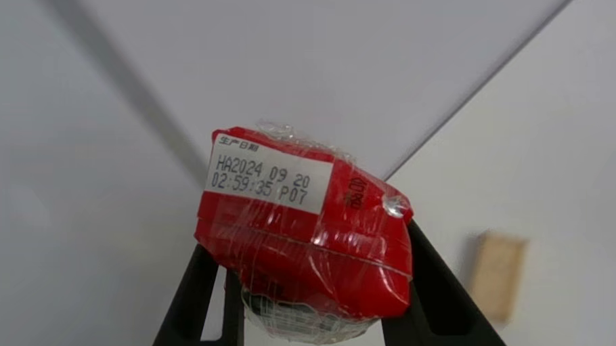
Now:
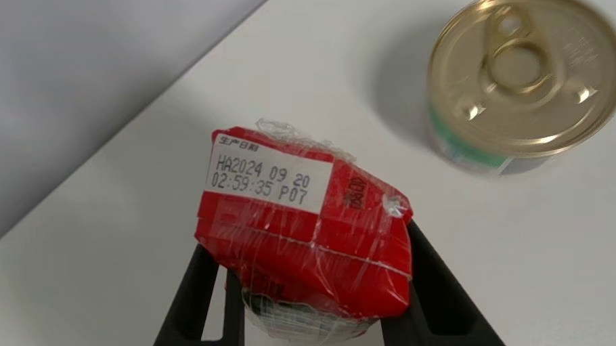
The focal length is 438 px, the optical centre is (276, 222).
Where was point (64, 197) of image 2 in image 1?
out of view
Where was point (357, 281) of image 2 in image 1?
on the gripper
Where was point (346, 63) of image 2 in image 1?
out of view
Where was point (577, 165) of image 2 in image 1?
out of view
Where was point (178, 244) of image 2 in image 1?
out of view
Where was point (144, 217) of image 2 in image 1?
out of view
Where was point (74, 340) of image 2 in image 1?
out of view
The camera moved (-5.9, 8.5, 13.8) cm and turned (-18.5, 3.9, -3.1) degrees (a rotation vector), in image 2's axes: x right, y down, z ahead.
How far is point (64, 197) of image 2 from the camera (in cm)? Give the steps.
In image 1: out of view, so can't triangulate
Estimated depth ~ 24.2 cm
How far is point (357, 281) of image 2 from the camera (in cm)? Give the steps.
In image 1: it moves with the camera, so can't triangulate
Estimated depth ~ 8.1 cm
